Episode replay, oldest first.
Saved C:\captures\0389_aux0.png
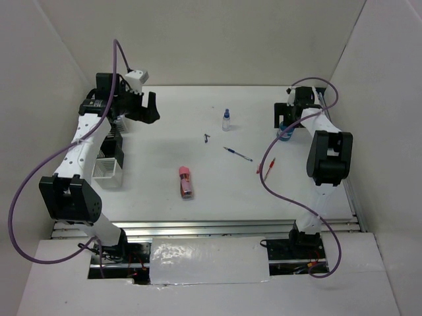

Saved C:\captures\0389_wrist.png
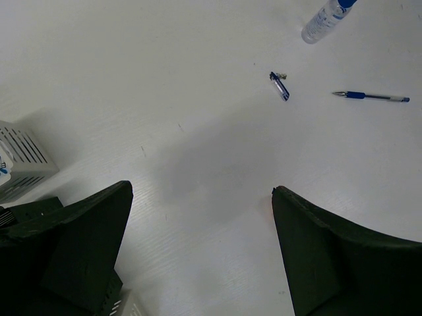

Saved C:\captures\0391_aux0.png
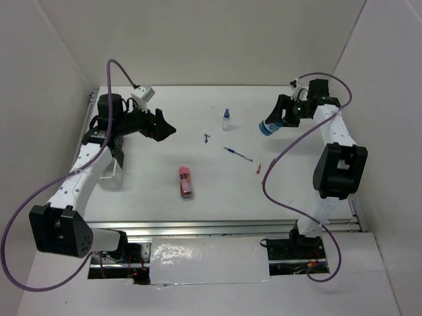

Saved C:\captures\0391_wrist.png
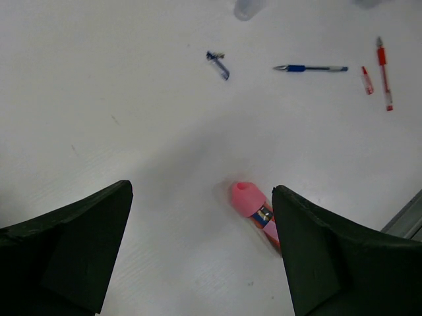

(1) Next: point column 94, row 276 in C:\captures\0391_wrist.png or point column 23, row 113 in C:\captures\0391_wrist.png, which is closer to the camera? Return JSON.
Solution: {"result": "point column 94, row 276 in C:\\captures\\0391_wrist.png"}
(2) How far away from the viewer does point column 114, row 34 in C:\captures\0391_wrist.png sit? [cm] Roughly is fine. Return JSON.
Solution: {"result_cm": 36}
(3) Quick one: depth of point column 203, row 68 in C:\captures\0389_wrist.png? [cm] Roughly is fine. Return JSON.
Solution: {"result_cm": 39}
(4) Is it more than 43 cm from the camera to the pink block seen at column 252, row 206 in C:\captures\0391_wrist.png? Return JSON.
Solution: {"result": false}
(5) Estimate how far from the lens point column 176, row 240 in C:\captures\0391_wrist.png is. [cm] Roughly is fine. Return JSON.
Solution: {"result_cm": 35}
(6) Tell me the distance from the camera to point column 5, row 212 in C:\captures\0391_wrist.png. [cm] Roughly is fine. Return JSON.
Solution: {"result_cm": 31}
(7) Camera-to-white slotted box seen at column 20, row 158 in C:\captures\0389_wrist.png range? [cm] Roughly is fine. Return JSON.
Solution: {"result_cm": 29}
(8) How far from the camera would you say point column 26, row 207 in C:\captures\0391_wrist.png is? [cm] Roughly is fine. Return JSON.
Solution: {"result_cm": 31}
